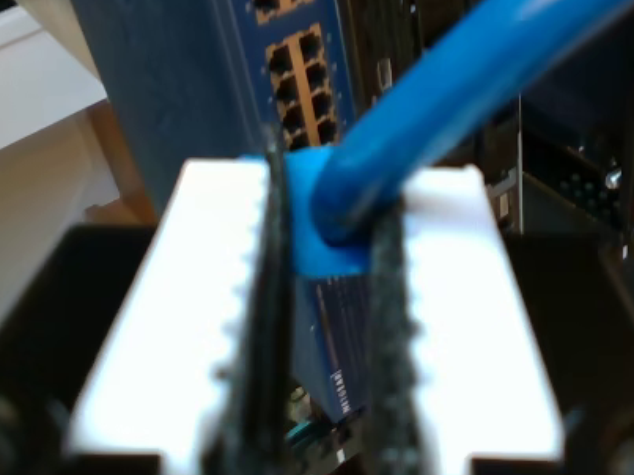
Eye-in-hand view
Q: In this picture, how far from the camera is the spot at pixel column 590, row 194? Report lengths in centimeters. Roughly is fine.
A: 66 cm
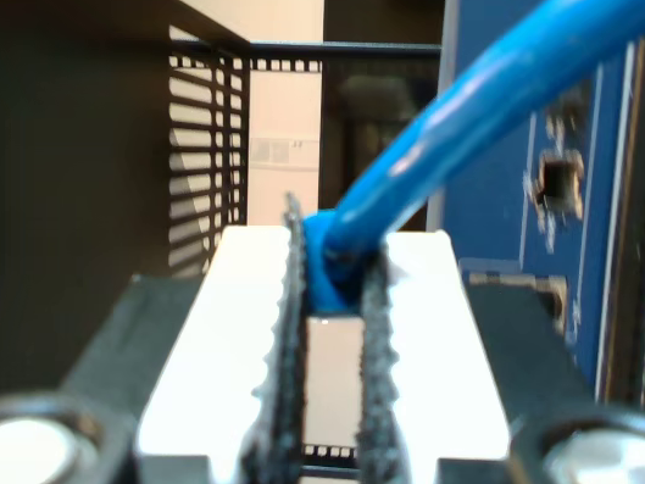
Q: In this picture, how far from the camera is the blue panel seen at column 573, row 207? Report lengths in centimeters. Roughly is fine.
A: 20 cm
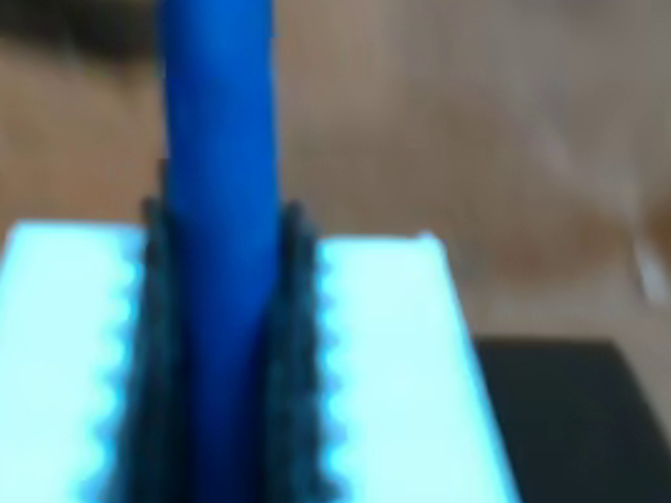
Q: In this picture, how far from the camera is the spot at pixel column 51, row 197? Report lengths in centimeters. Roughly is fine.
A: 26 cm
